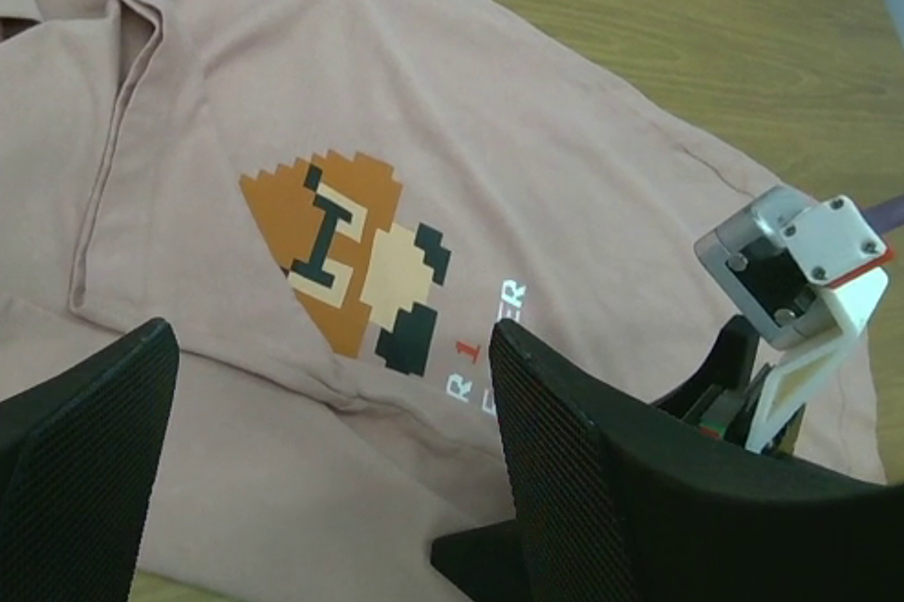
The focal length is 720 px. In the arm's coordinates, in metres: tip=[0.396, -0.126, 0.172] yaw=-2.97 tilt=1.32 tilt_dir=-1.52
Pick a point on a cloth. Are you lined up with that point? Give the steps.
Cloth: pixel (231, 112)
Spot straight below the gripper: (169, 439)
Offset right in the picture ≈ 0.012 m
Offset up in the picture ≈ 0.150 m
Picture right, in the arm's axes = (cos(yaw), sin(yaw)) = (cos(-2.97), sin(-2.97)) = (-0.985, -0.171)
Picture up, in the arm's axes = (-sin(yaw), cos(yaw)) = (0.171, -0.985)
Move = offset right × picture right + offset up × picture up = 0.012 × (-0.985, -0.171) + 0.150 × (0.171, -0.985) = (0.014, -0.150) m
Target = tip + move = (0.396, -0.126) + (0.014, -0.150) = (0.410, -0.276) m
Length of the move = √(0.014² + (-0.150)²) = 0.151 m
Lined up (within 0.02 m)? 0.151 ≥ 0.02, so no
